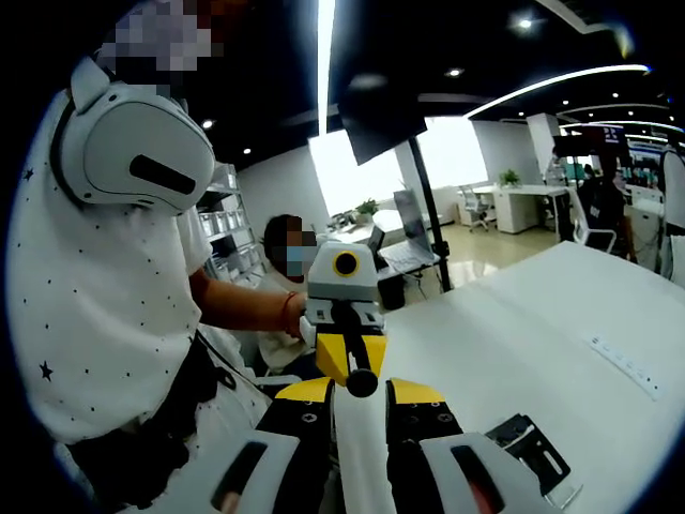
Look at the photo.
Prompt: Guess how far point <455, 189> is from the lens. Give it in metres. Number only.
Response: 4.2

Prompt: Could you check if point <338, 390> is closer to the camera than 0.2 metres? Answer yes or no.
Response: No

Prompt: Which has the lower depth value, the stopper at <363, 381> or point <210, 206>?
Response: stopper at <363, 381>

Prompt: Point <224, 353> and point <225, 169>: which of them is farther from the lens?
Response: point <225, 169>

